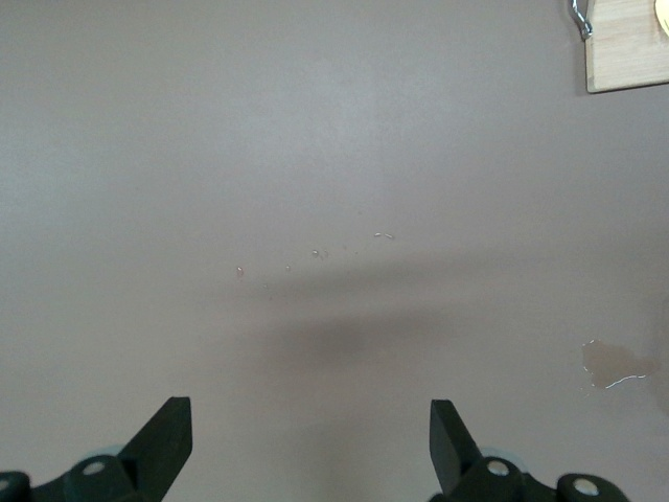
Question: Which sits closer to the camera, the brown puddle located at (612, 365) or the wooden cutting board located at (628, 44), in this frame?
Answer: Pretty sure it's the wooden cutting board.

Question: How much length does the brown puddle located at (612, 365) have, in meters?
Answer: That's around 0.086 meters.

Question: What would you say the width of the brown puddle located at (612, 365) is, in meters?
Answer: About 0.053 meters across.

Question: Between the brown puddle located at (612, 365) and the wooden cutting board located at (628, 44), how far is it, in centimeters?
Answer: approx 39.8 centimeters

